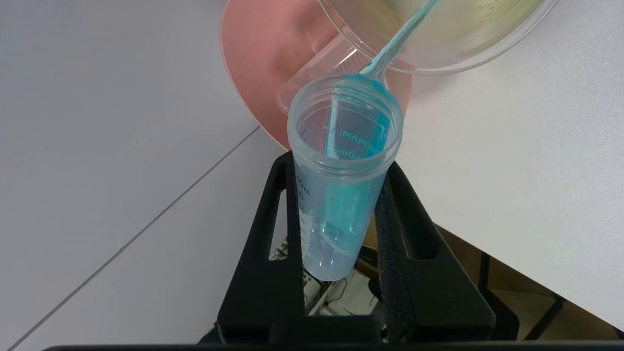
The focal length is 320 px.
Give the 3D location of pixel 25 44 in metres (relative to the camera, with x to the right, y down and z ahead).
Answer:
(-0.178, -0.081, 0.192)

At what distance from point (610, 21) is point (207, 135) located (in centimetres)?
34.6

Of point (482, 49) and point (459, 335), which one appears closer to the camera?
point (459, 335)

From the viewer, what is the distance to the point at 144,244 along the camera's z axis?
36.8cm

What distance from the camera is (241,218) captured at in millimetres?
547

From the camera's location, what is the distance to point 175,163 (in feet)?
1.144

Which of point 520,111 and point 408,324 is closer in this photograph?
point 408,324

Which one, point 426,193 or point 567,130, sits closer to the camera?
point 567,130

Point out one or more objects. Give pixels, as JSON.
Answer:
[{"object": "blue tube", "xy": [341, 195]}, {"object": "thin blue stream", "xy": [398, 40]}]

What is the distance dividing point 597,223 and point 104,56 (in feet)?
1.282

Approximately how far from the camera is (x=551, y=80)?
0.193m

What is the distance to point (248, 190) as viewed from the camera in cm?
52.2

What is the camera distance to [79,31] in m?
0.212

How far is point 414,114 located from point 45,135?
0.951 feet

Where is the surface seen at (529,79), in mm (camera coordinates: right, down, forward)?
(138, -61, 201)

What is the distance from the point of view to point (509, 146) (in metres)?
0.241

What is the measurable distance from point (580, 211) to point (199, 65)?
1.151 feet

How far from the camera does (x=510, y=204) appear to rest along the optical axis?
279 mm
